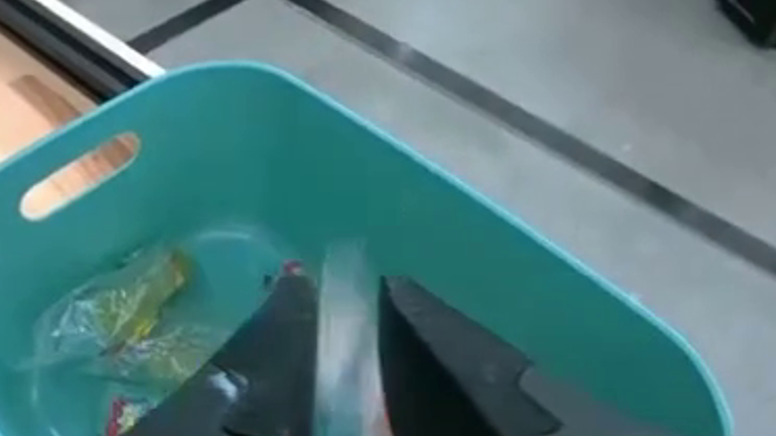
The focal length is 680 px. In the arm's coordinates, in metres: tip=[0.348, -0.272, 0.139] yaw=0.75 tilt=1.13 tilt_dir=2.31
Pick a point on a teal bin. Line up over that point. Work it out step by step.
Teal bin: pixel (510, 276)
Where the gripper would land: below the picture
Error right in the picture ≈ 0.056 m
Error up in the picture ≈ 0.066 m
Picture right, in the arm's axes = (cos(yaw), sin(yaw)) = (cos(0.75), sin(0.75)) = (0.732, 0.682)
Picture up, in the arm's axes = (-sin(yaw), cos(yaw)) = (-0.682, 0.732)
Move = error right × picture right + error up × picture up = 0.056 × (0.732, 0.682) + 0.066 × (-0.682, 0.732) = (-0.004, 0.087) m
Target = tip + move = (0.348, -0.272) + (-0.004, 0.087) = (0.344, -0.185) m
Length of the move = √((-0.004)² + 0.087²) = 0.087 m
Lined up already (within 0.02 m)? 0.087 ≥ 0.02, so no
